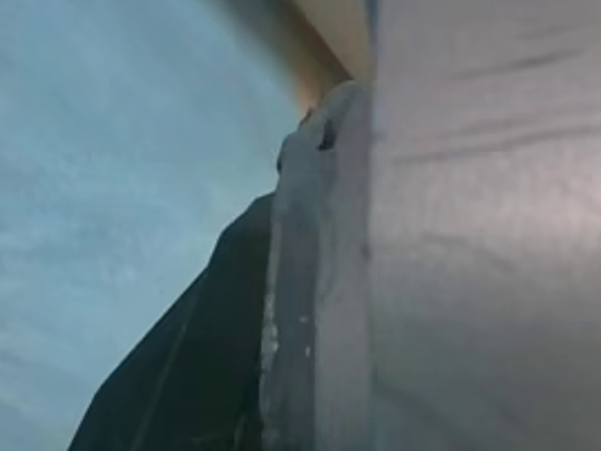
the spot at (561, 157)/the spot at (83, 88) closer to camera: The spot at (561, 157)
farther item, the spot at (298, 61) vs the spot at (206, 306): The spot at (298, 61)
measured depth of the spot at (65, 74): 31 centimeters
lens-to-spot at (195, 324) distance: 8 centimeters
